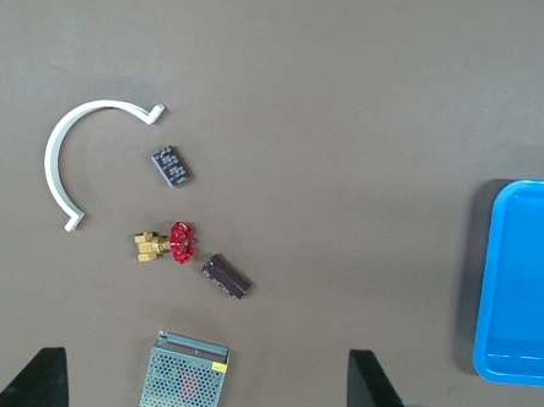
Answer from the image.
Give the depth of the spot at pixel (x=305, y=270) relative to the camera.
Roughly 63.2cm.
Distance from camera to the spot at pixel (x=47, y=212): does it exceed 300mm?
yes
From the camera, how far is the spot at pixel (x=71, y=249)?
61.5cm from the camera.
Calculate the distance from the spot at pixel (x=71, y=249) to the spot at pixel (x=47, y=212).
5.8cm or so.
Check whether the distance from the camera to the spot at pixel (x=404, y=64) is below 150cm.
yes
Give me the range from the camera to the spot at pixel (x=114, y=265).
It's about 62.1cm away.
